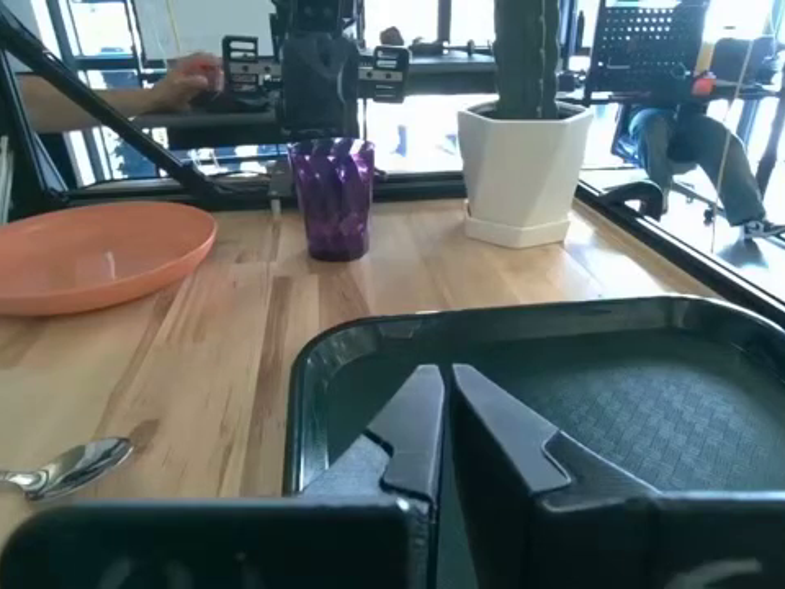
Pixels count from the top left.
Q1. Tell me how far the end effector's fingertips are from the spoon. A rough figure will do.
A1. 27 centimeters

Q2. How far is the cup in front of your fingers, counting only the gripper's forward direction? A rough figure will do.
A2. 43 centimeters

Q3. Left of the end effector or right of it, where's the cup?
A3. left

